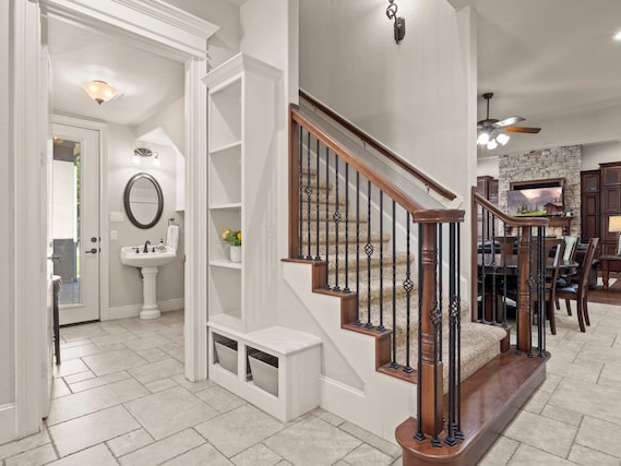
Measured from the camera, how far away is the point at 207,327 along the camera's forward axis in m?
2.76

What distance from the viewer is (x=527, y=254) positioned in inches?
108

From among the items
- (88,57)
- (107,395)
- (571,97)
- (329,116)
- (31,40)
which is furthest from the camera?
(571,97)

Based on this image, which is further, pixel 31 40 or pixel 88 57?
pixel 88 57

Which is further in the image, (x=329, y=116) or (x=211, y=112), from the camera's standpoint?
(x=329, y=116)

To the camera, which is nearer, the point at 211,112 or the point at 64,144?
the point at 211,112

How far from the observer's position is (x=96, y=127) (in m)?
4.67

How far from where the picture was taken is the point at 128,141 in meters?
5.00

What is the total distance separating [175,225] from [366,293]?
12.2 ft

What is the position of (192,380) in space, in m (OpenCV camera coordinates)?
(-0.87, 1.09, 2.73)

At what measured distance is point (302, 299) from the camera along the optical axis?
2.46m

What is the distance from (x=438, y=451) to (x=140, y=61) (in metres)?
3.67

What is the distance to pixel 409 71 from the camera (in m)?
3.67

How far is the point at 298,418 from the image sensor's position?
2175 mm

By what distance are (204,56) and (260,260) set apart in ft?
5.23

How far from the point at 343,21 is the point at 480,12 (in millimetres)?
1566

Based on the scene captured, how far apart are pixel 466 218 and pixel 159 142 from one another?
13.8 ft

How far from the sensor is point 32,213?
80.7 inches

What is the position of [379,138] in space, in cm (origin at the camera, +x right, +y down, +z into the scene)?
(74, -102, 396)

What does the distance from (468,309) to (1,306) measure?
3.11 metres

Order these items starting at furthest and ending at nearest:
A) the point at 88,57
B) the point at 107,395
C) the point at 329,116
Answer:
the point at 329,116 → the point at 88,57 → the point at 107,395

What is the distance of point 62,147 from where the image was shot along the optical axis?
176 inches

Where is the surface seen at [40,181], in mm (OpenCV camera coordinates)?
(-1529, -290, 2090)
